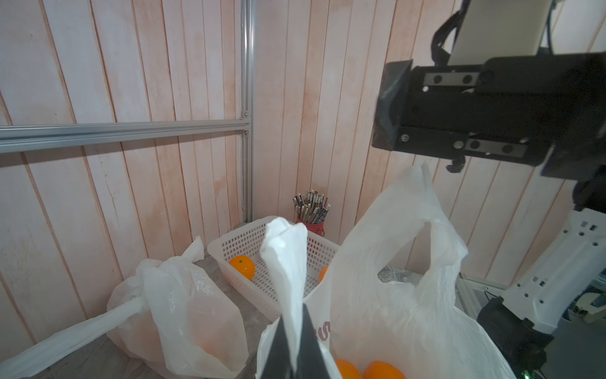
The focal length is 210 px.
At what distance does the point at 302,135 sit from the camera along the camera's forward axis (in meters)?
0.742

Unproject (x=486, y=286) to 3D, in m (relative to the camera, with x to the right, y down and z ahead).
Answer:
(0.590, 0.270, 0.659)

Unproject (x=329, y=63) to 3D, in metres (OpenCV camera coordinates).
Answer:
(0.098, -0.379, 0.657)

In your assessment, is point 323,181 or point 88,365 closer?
point 88,365

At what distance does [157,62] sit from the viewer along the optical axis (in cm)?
47.7

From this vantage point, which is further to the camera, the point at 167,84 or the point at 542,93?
the point at 167,84

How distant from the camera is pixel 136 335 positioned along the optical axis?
0.338 m

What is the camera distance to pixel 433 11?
1.799 feet

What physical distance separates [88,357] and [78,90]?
0.450 m

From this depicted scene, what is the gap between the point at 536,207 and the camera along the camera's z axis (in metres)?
0.584

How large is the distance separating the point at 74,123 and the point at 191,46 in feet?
1.076

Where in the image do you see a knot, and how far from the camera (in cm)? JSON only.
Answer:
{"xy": [144, 288], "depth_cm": 30.6}

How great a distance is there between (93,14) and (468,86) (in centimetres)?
56.4

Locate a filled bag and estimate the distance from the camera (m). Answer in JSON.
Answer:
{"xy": [193, 315], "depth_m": 0.328}

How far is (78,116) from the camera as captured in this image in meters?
0.370

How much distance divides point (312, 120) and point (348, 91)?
13.9 centimetres

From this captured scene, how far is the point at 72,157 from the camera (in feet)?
1.225

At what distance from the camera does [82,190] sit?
394 millimetres

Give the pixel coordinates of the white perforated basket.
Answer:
(262,236)

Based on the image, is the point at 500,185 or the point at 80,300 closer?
the point at 80,300
